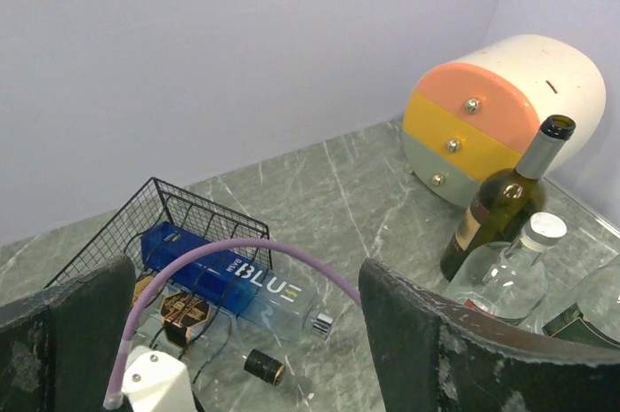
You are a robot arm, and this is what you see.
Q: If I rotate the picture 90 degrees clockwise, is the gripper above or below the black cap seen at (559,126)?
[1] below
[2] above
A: 2
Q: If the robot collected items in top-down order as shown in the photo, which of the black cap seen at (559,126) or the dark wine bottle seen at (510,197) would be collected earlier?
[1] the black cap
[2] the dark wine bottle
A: 1
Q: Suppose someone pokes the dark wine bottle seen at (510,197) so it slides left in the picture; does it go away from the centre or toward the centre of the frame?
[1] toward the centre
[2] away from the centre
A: 1
